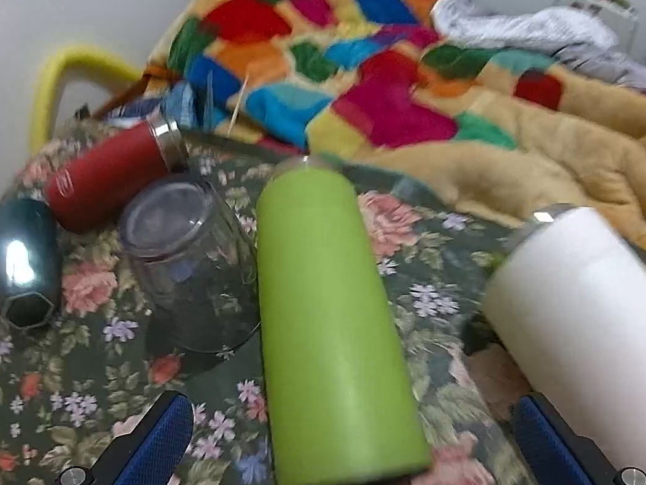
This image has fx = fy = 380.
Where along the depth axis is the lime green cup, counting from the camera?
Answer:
13.8 centimeters, roughly.
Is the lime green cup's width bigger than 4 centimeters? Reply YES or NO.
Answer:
YES.
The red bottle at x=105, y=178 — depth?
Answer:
I'd say 25.4 centimeters.
